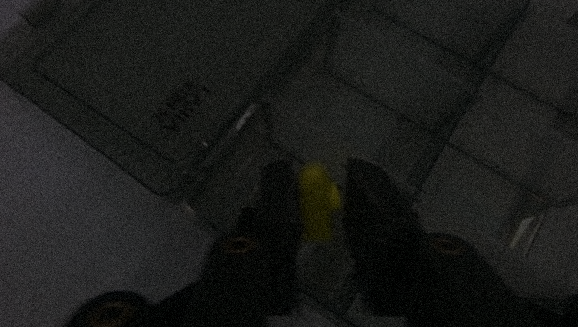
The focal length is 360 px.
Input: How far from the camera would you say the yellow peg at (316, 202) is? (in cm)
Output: 9.6
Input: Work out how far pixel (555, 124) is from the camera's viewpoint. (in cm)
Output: 17.8
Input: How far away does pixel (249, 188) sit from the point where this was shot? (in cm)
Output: 16.6
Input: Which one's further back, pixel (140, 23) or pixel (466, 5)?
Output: pixel (140, 23)
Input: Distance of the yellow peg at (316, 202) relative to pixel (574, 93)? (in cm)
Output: 15.2
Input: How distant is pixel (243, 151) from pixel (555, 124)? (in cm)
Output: 15.6
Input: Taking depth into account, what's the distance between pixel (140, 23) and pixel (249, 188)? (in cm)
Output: 11.3
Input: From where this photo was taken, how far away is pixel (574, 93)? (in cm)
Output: 16.7
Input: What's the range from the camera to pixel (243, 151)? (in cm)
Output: 17.0
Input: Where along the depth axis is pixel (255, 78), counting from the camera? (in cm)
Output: 17.6
